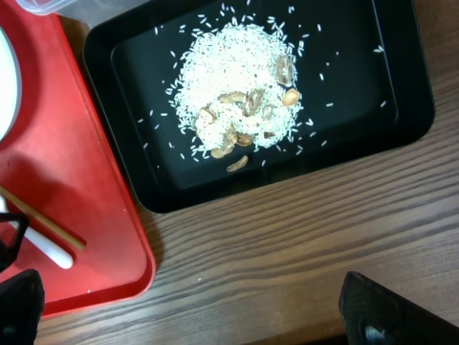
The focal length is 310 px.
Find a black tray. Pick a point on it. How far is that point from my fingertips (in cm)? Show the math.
Where the fingertips would meet: pixel (190, 286), depth: about 9.5 cm
Black tray: pixel (405, 96), depth: about 27.2 cm
Ahead = object depth - fingertip depth = 27.2 - 9.5 = 17.7 cm
Right of the fingertips: about 19.1 cm
Down from the fingertips: about -10.2 cm
Straight-line distance = sqrt(ahead^2 + right^2 + down^2) = sqrt(17.7^2 + 19.1^2 + (-10.2)^2) = 28.0 cm
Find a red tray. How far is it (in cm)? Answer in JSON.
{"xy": [95, 200], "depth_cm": 36.1}
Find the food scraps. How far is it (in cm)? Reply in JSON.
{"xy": [241, 91], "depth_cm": 30.1}
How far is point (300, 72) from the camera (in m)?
0.291
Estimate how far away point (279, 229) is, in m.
0.334
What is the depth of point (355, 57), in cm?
28.1
